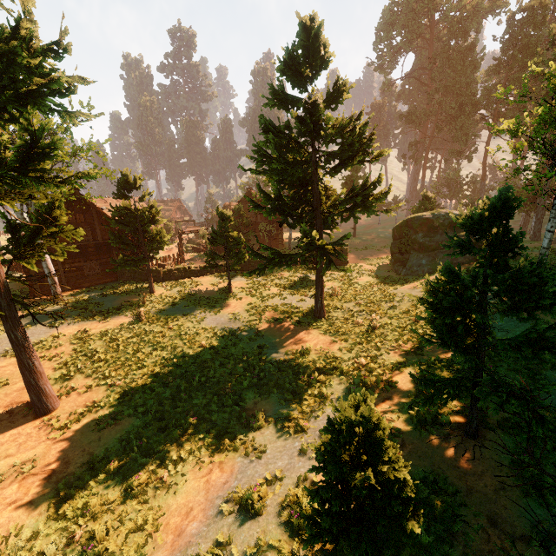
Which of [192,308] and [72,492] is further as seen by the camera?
[192,308]

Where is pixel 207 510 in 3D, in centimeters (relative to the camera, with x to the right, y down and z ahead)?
(-183, 602, 720)

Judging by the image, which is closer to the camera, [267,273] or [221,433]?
[221,433]

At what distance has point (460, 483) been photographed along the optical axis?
6312mm

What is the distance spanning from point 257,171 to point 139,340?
10.8 m

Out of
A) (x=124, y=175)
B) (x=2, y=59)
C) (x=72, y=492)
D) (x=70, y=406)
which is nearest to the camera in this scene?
(x=2, y=59)

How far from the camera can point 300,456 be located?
26.2ft

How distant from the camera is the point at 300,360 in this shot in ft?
43.0

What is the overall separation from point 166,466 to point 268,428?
3.40 meters

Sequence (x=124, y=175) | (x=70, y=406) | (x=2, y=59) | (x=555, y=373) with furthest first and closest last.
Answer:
1. (x=124, y=175)
2. (x=70, y=406)
3. (x=555, y=373)
4. (x=2, y=59)

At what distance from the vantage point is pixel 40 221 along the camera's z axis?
11.1m

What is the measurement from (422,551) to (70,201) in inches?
1035

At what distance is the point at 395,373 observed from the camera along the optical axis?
35.4ft

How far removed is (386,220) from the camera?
58.6 metres

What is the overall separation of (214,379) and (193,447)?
10.7ft

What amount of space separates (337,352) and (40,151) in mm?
12843

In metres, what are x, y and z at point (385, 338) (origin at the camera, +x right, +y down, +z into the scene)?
(5.23, 2.94, 13.55)

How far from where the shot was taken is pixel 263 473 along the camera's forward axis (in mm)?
7746

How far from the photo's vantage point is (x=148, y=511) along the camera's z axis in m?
7.46

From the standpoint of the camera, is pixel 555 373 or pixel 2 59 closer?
pixel 2 59

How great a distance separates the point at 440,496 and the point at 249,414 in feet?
21.3

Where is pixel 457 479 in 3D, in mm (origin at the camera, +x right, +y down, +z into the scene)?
(4144, 4646, 6422)

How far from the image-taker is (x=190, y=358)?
14000 millimetres
